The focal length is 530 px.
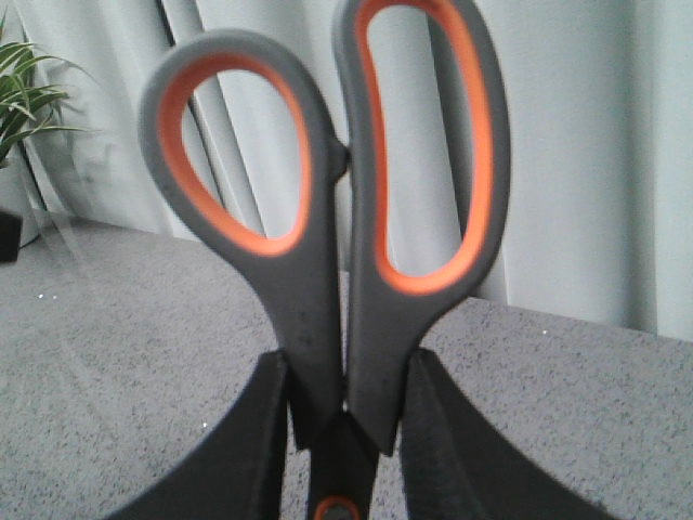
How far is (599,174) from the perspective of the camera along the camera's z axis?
40.2 cm

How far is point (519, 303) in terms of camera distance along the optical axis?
1.565 ft

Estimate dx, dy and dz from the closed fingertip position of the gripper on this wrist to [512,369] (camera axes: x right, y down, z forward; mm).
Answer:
(120, 58, 279)

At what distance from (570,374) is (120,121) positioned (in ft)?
2.171

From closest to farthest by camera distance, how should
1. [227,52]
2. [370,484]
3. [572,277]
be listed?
1. [227,52]
2. [370,484]
3. [572,277]

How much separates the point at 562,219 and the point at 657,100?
10.7cm

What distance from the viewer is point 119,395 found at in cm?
45.4

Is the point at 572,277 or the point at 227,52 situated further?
the point at 572,277

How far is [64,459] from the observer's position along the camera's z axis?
0.391 m

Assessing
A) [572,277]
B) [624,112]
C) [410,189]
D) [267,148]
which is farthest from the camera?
[267,148]

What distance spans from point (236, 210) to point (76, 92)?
32.5cm

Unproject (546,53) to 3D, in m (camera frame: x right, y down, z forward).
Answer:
(0.136, -0.136, 0.373)

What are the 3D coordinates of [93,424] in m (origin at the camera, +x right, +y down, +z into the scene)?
(-0.204, 0.139, 0.424)

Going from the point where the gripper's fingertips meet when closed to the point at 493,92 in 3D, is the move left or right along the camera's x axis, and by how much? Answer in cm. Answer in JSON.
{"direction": "right", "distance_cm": 2.4}

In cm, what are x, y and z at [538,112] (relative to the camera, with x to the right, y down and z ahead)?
(13.8, -10.0, 39.1)

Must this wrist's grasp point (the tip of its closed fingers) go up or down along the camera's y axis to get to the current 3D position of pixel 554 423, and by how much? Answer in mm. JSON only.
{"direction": "down", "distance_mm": 80}

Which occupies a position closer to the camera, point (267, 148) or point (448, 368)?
point (448, 368)

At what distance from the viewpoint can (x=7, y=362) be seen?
21.41 inches

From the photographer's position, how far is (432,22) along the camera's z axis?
0.435m

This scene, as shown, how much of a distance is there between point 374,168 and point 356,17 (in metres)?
0.026

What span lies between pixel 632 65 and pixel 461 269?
1.154 ft

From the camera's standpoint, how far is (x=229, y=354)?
18.95 inches

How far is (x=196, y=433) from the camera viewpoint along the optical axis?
39.2 centimetres

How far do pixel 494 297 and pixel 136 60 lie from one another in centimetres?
50.1

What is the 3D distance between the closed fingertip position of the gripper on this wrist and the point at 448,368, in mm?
309

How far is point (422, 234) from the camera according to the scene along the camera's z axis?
507mm

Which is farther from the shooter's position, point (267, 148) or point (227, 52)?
point (267, 148)
